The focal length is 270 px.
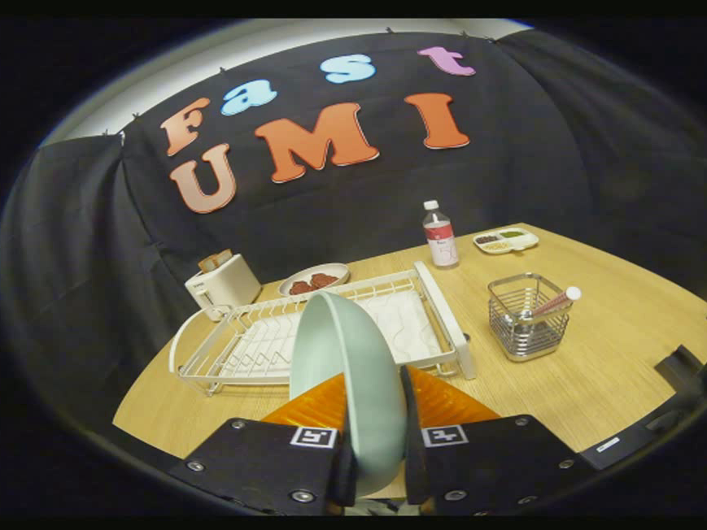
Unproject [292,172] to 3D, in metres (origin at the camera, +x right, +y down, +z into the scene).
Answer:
(-0.194, -0.333, 0.777)

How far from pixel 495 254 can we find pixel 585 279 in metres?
0.25

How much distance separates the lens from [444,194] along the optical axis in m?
0.78

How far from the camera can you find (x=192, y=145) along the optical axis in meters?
0.73

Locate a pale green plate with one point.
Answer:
(353, 365)

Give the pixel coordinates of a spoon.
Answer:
[556,301]

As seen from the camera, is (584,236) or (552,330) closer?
(552,330)

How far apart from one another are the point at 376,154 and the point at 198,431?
870mm

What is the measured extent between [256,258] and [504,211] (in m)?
0.88

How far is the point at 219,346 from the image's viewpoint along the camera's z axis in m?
0.50

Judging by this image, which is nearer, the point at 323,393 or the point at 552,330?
the point at 323,393

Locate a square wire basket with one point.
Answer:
[526, 328]

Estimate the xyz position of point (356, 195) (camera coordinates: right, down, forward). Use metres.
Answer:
(0.008, -0.247, 0.799)

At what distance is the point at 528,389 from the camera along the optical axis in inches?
8.33

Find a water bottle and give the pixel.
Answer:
(440, 235)

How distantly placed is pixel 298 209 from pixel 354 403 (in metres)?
0.81

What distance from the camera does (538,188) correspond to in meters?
0.73

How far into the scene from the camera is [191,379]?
12.88 inches

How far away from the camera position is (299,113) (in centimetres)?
69.5

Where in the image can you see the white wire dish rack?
(406, 296)

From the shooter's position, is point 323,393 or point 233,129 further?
point 233,129

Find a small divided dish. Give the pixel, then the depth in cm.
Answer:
[505, 240], 59.9 cm

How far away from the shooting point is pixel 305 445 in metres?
0.06
